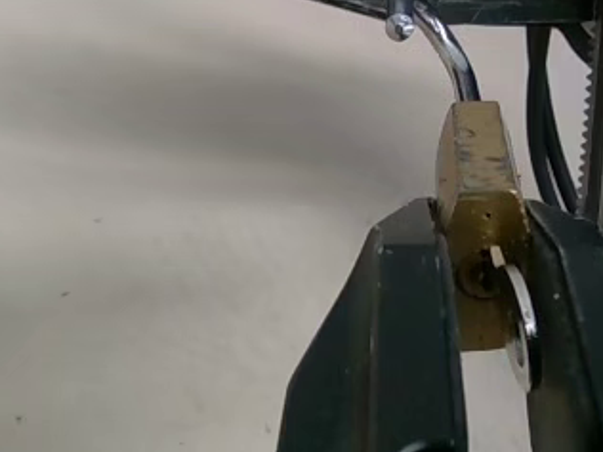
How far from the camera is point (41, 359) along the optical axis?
188 millimetres

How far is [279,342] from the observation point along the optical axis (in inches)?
9.44

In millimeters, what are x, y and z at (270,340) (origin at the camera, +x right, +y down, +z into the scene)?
(-9, 35, 238)

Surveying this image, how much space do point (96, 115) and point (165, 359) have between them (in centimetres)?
7.5

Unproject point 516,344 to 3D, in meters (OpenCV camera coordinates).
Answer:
(0.025, 0.014, 0.085)

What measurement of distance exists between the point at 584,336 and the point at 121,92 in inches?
7.77

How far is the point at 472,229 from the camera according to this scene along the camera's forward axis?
9.0 centimetres

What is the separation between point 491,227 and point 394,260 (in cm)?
1.9

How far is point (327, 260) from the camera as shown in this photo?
0.270 metres

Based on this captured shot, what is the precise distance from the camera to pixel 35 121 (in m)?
0.215

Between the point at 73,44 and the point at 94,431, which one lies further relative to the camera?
the point at 73,44

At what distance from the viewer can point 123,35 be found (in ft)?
0.820

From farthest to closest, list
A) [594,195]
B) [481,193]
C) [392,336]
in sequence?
[594,195], [481,193], [392,336]

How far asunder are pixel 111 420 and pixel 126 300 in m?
0.032

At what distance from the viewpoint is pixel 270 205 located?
0.262 metres

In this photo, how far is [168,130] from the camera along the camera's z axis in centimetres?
24.6

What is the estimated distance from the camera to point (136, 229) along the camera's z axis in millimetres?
222

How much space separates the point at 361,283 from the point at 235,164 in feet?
0.604

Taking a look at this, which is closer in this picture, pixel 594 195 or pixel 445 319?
pixel 445 319

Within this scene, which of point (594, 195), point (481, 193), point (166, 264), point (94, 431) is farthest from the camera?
point (166, 264)

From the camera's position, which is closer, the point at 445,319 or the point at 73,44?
the point at 445,319

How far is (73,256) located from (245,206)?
0.065 m

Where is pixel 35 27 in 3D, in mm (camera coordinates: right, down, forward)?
(-77, -58, 228)
